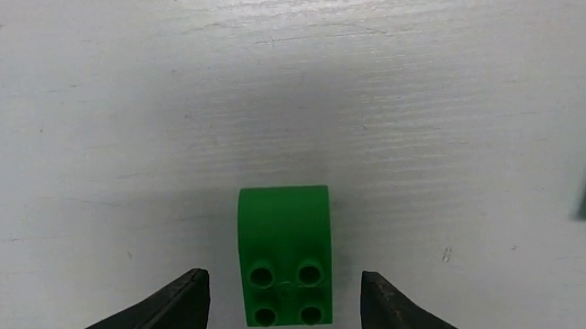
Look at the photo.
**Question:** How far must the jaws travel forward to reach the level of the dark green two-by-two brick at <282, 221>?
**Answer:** Roughly 1.4 centimetres.

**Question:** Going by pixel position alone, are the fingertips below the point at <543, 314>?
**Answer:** No.

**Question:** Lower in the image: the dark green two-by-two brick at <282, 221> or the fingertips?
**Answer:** The fingertips.

